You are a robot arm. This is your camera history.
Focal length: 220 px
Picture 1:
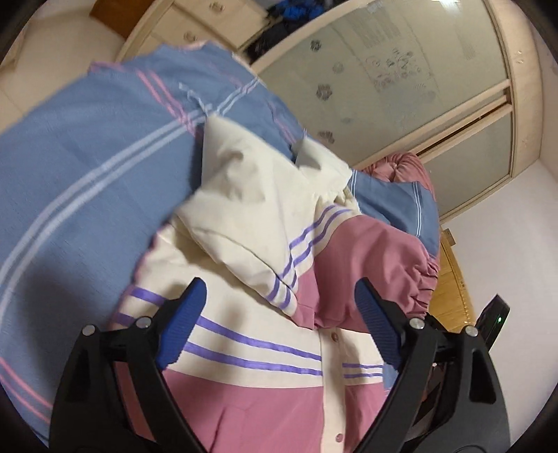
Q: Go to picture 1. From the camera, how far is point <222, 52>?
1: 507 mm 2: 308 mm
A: 1
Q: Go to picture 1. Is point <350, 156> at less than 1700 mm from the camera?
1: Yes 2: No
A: 1
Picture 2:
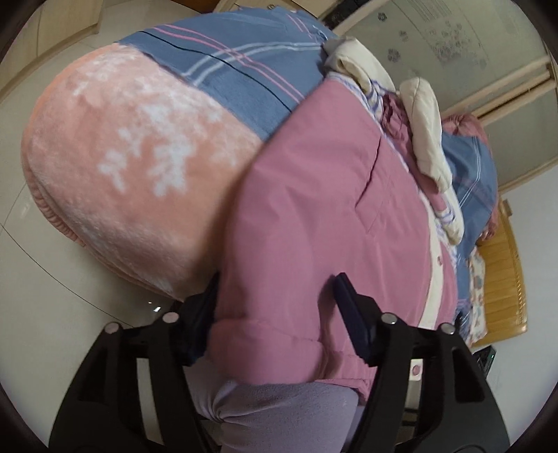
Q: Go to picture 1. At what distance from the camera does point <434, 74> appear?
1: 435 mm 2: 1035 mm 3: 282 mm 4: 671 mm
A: 4
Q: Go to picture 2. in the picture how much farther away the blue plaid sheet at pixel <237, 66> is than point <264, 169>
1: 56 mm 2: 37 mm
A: 2
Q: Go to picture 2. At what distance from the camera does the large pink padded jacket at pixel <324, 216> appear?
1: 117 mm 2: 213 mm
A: 1
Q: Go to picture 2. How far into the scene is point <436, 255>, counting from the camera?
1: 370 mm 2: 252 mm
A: 2
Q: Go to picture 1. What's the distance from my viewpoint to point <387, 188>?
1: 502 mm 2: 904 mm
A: 2
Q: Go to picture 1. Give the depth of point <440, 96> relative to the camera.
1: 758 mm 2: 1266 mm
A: 1
